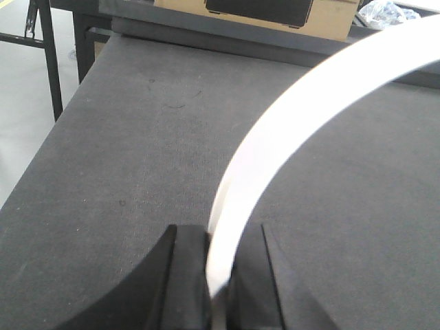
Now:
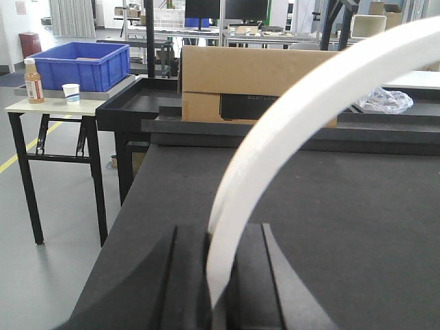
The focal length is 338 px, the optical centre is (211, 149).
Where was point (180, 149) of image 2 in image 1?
[150, 44]
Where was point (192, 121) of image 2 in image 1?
[167, 7]
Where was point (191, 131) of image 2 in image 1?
[166, 22]
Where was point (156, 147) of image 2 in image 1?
[118, 37]
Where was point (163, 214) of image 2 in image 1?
[117, 128]
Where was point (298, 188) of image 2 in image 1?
hidden
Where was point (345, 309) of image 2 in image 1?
[335, 277]
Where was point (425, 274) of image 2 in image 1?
[432, 238]
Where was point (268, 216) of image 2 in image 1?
hidden
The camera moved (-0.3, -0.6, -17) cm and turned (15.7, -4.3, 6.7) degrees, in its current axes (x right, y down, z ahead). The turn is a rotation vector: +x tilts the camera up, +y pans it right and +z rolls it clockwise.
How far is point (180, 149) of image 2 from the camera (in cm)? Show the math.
Match in image 1: (150, 44)
Lens distortion: small
With the camera's turn undone = (150, 44) rotated by (-15.7, 4.3, -6.7) degrees = (172, 146)
Parallax in x = 172 - 180 = -8 px, too small to triangulate
Depth by eye ~ 99.7 cm
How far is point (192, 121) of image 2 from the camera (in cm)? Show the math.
Match in image 1: (167, 7)
Lens distortion: small
With the camera's turn undone = (167, 7) rotated by (-15.7, 4.3, -6.7) degrees = (185, 112)
Parallax in y = 112 - 121 = -9 px, too small to triangulate
Depth by eye ~ 99.6 cm
